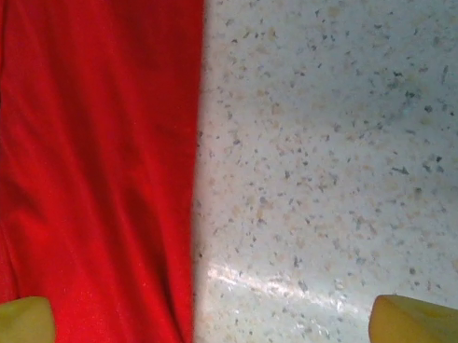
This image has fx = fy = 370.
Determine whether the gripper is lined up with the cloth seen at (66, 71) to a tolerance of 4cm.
no
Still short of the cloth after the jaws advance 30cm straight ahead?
no
